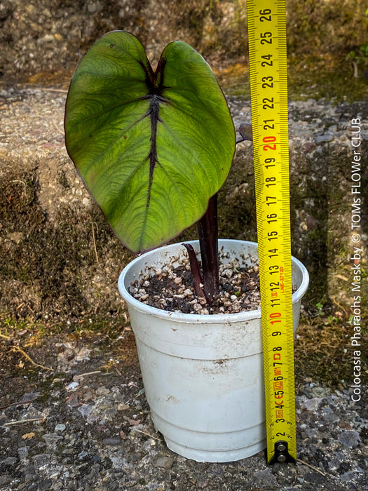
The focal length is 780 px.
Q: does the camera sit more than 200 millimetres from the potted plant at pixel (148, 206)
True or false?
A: true
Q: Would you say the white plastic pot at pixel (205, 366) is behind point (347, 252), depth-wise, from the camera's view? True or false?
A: false
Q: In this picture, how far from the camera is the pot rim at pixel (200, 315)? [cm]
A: 44.7
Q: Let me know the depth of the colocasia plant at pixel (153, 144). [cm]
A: 43.8
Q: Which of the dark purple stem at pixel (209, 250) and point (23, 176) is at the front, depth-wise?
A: dark purple stem at pixel (209, 250)
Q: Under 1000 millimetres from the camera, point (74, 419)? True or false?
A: true
